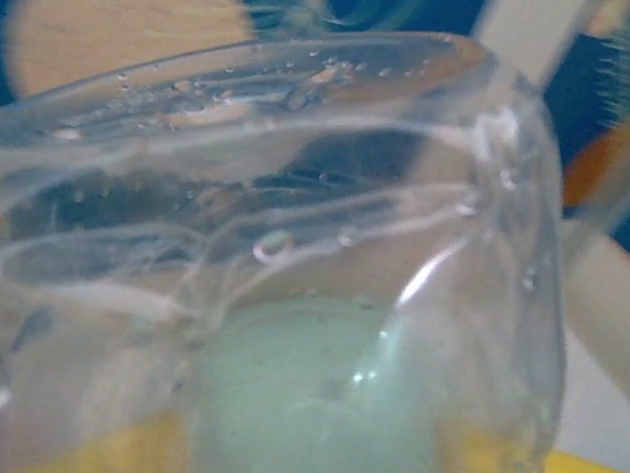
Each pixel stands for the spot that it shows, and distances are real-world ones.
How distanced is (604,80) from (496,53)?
19.1 centimetres

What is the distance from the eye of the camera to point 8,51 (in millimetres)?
342

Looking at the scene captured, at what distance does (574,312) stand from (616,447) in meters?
0.26

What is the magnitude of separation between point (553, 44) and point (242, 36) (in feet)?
1.11

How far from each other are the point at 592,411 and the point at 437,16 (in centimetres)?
57.8

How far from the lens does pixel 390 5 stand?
1.437 ft

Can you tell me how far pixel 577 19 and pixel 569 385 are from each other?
49.1cm

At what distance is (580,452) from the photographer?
667 mm

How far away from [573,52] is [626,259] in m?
0.39

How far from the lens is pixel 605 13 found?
549 millimetres

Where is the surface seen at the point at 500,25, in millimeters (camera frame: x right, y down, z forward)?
(176, -200, 501)

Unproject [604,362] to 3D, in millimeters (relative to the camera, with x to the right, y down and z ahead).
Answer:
(473, 206, 852)

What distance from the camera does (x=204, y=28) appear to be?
387 mm

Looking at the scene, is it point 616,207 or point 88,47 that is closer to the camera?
point 88,47

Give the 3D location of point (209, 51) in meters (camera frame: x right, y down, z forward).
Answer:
(-0.080, -0.141, 0.398)

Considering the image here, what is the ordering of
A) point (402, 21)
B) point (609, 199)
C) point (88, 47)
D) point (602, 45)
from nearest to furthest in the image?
point (88, 47) < point (402, 21) < point (602, 45) < point (609, 199)

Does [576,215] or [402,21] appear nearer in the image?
[402,21]

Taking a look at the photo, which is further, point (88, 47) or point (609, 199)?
point (609, 199)

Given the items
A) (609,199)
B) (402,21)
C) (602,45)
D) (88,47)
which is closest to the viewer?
(88,47)

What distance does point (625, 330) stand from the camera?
2.688 feet

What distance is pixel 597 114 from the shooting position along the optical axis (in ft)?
2.19

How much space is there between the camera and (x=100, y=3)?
345mm

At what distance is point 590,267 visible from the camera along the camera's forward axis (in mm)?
864
